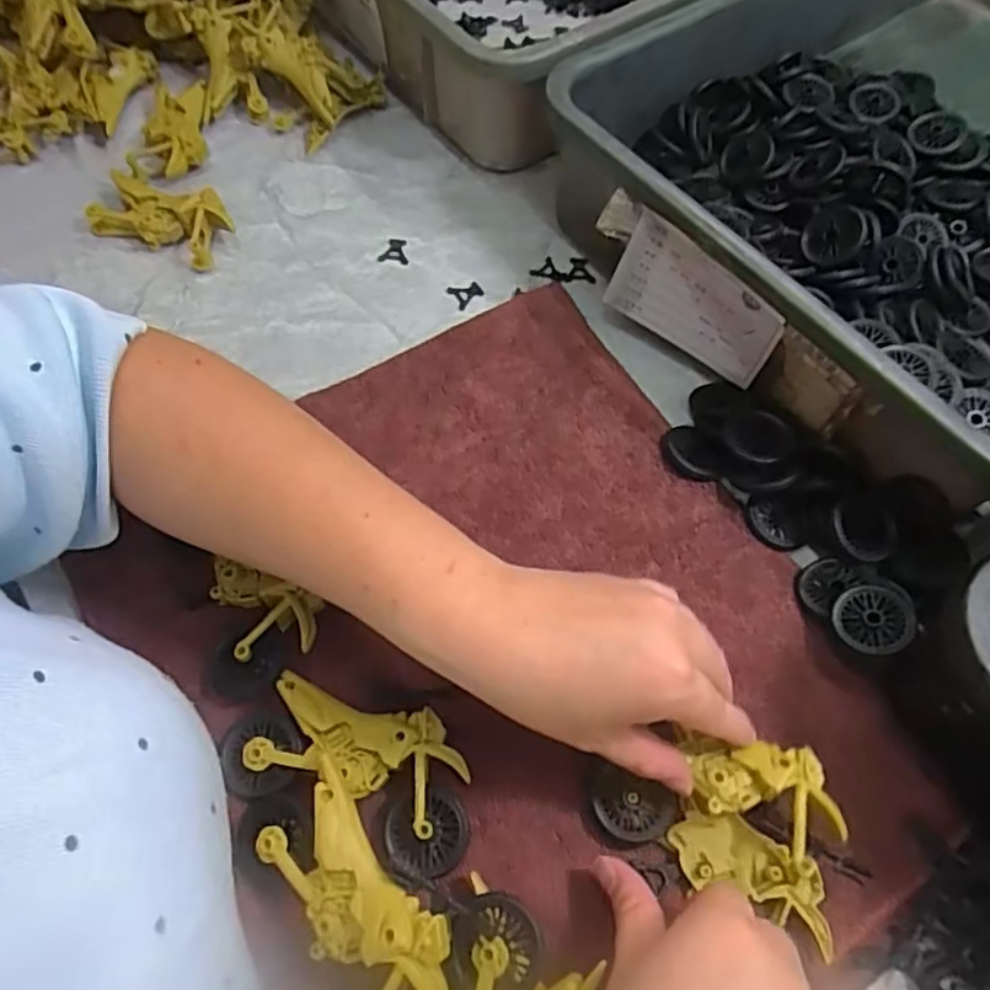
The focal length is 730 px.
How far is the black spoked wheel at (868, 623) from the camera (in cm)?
36.1
